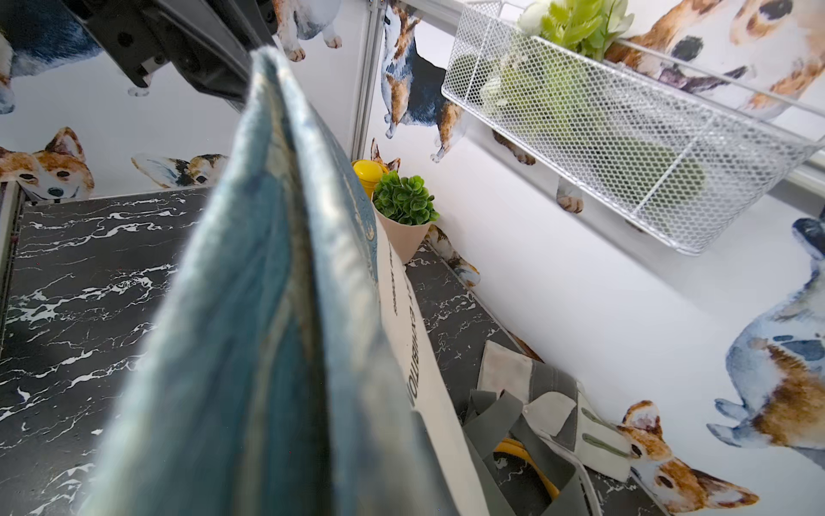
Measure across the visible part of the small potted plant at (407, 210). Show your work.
Real size ≈ 14.4 cm
Opposite edges: (386, 174), (423, 238)
Size in pixels = √((423 − 386)² + (238 − 174)²) = 74 px
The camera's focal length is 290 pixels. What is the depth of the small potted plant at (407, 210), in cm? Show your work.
Distance = focal length × real size ÷ size in pixels = 290 × 14.4 ÷ 74 = 56.4 cm
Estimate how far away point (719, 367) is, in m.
0.374
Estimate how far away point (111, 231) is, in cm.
53.6
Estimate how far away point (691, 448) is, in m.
0.415
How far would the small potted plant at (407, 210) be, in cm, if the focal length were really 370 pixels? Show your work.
Distance = focal length × real size ÷ size in pixels = 370 × 14.4 ÷ 74 = 72.0 cm
